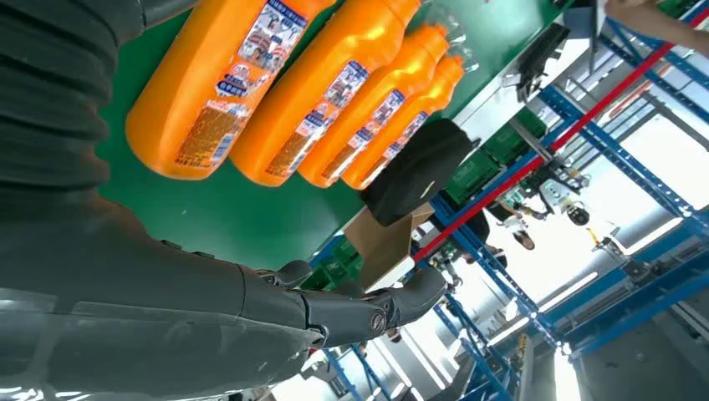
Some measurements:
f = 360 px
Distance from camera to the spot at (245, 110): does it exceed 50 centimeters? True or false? false
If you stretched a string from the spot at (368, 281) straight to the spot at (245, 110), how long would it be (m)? 0.67 meters
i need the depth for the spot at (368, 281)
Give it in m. 0.92 meters
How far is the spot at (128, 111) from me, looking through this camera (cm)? 32 centimeters
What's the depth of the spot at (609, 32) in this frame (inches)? 93 inches
